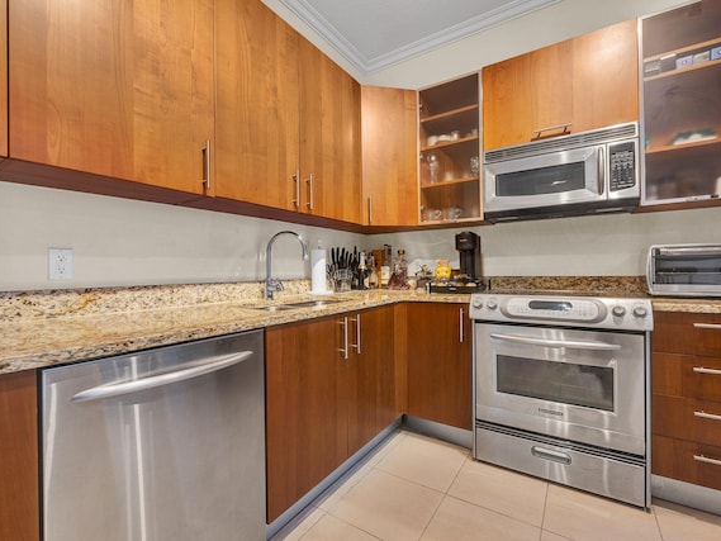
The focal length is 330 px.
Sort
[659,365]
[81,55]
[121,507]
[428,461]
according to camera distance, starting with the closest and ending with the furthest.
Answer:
[121,507], [81,55], [659,365], [428,461]

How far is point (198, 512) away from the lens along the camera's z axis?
1.00 metres

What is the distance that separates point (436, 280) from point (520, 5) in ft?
6.32

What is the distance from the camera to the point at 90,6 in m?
1.01

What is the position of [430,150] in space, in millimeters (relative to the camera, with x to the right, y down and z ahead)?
(512, -887, 2405)

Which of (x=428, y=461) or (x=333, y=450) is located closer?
(x=333, y=450)

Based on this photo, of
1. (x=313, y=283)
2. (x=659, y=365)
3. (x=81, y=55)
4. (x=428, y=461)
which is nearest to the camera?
(x=81, y=55)

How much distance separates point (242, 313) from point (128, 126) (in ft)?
2.51

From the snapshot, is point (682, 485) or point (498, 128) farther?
point (498, 128)

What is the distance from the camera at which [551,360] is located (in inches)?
63.6

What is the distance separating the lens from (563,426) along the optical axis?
159cm

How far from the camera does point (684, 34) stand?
168 cm

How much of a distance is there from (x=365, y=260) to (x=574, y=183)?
1.53 m

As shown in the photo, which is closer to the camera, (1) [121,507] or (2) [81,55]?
(1) [121,507]

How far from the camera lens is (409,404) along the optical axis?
2.05m

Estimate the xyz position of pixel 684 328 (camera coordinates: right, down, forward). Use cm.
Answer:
(138, 25, 140)

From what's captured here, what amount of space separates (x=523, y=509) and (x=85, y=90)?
2301 mm

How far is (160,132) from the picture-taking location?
118 centimetres

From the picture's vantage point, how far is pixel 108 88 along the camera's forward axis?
1050 millimetres

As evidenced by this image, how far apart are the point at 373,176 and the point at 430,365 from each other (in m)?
1.34

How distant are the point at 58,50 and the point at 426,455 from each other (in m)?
2.32

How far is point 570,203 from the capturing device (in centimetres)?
182

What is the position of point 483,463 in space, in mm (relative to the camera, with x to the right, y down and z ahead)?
(674, 1056, 1797)
